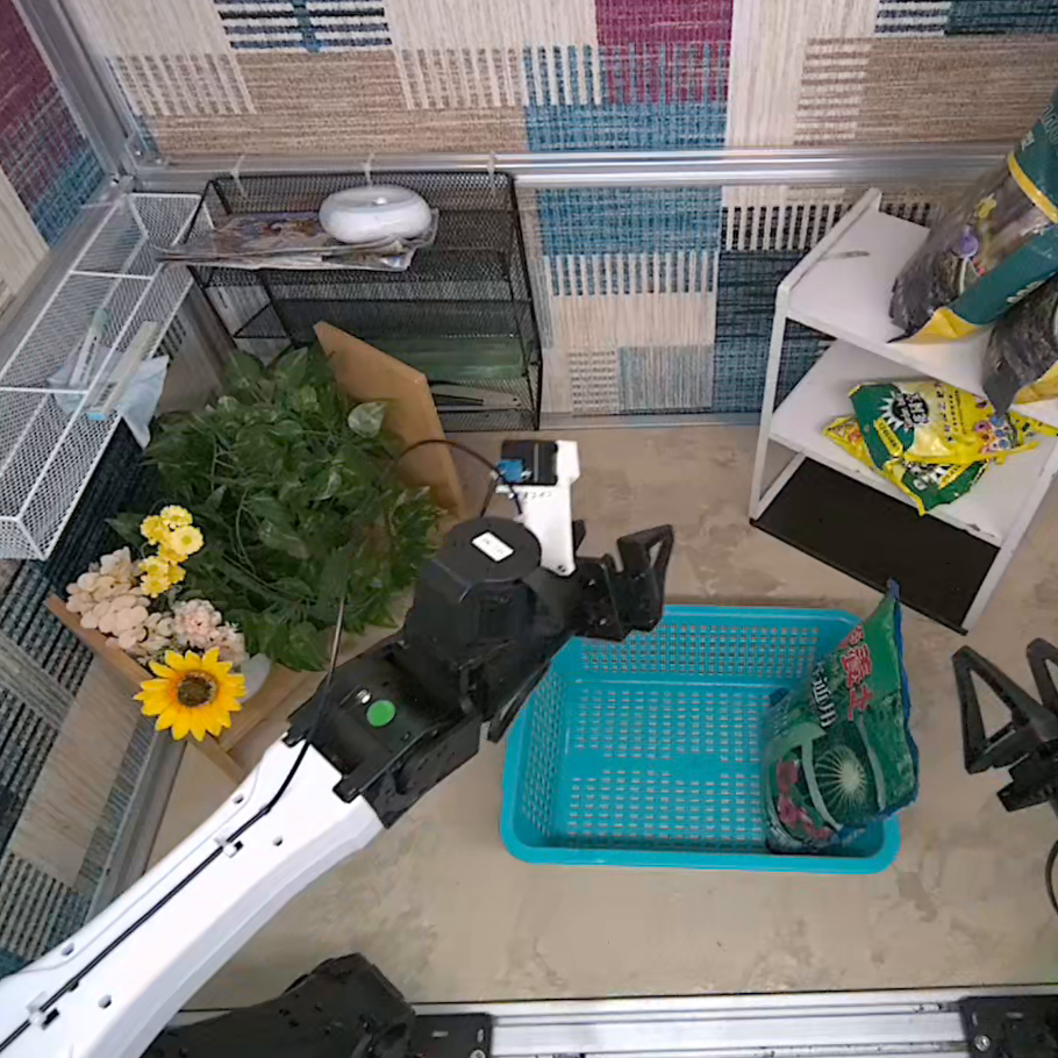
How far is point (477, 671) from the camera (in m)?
0.502
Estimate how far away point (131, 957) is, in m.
0.410
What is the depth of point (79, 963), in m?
0.411
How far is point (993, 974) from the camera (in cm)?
79.7
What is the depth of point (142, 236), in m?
0.942
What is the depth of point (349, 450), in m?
0.865
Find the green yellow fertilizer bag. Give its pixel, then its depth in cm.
(933, 442), 89.8 cm
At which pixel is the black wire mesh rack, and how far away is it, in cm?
(459, 313), 112.8 cm
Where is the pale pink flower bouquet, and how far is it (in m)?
(111, 597), 0.758 m
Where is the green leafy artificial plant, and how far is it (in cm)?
(290, 488), 82.7 cm
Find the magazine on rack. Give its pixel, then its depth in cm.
(291, 238), 91.2 cm
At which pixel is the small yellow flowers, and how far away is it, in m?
(173, 533), 0.713 m
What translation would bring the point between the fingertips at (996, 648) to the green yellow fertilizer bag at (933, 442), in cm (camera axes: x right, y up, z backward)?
4.2, 16.4, -27.6
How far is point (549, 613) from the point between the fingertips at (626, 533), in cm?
13.5
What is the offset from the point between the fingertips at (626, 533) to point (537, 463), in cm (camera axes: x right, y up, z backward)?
-5.4, 4.9, 12.0
